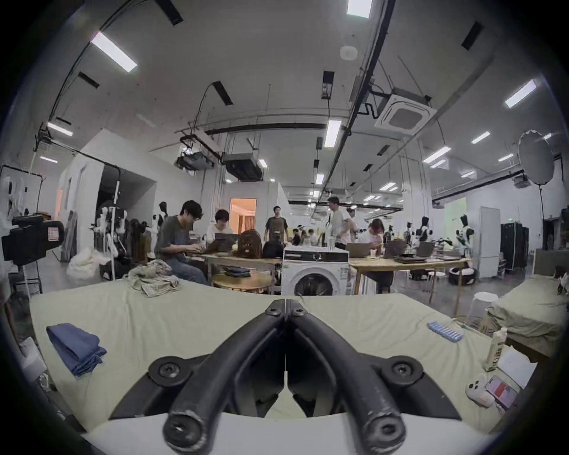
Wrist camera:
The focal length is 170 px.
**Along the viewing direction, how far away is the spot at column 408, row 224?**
4.40 m.

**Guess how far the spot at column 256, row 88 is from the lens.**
3.88 m.

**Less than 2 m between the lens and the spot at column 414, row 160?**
No.

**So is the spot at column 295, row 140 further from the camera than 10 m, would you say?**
No.

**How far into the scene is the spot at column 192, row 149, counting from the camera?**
4.96 m.

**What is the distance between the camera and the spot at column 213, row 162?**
5.99 m.

